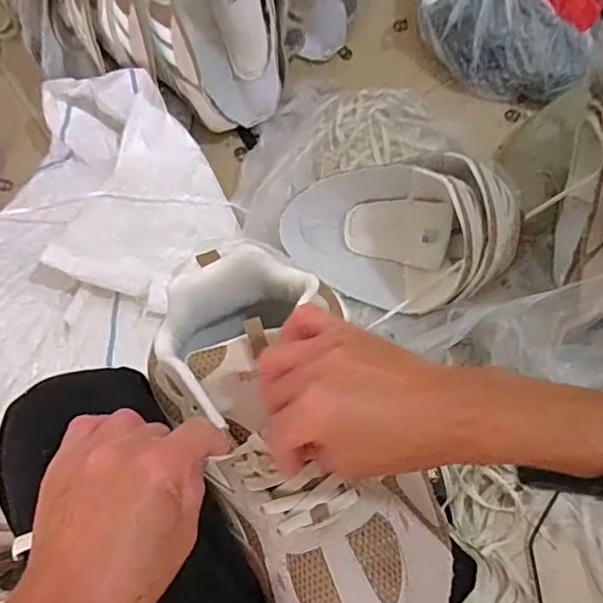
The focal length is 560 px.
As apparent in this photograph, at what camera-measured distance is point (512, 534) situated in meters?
0.648

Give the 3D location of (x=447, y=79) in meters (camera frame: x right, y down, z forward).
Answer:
(0.219, -0.316, 0.895)

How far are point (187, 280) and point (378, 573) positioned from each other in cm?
21.0

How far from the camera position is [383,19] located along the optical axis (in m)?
0.920

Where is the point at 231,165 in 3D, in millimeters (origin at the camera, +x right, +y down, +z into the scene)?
(-96, -180, 841)

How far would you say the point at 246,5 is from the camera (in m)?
0.842

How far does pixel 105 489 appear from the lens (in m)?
0.223

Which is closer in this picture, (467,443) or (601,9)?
(467,443)

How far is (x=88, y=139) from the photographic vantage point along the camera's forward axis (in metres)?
0.814

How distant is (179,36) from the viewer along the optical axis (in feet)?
2.611

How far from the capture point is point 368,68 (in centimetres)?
89.1

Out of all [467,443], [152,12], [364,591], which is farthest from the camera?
[152,12]

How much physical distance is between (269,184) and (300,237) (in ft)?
0.250

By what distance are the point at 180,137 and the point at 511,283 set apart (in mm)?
468

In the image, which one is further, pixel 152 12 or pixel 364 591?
pixel 152 12

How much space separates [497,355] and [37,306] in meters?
0.563

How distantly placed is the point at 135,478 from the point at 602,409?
0.672 feet

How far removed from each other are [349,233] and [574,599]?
0.533m

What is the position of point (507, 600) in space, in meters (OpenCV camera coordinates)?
(0.129, 0.186, 0.318)

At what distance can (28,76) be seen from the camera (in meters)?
0.910

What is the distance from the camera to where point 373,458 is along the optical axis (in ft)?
0.804

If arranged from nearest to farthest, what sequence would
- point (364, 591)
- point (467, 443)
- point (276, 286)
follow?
point (467, 443) → point (364, 591) → point (276, 286)
